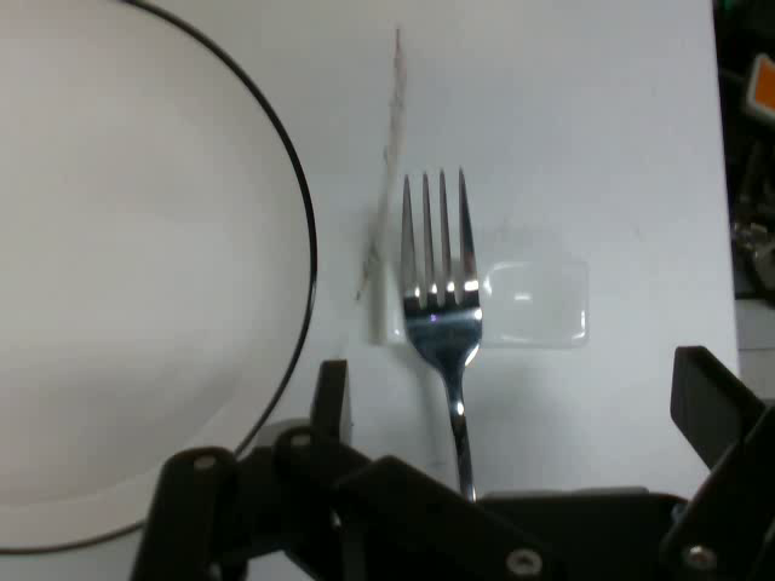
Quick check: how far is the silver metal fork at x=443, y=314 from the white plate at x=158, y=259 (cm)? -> 11cm or so.
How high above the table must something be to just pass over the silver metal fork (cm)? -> It reaches 2cm.
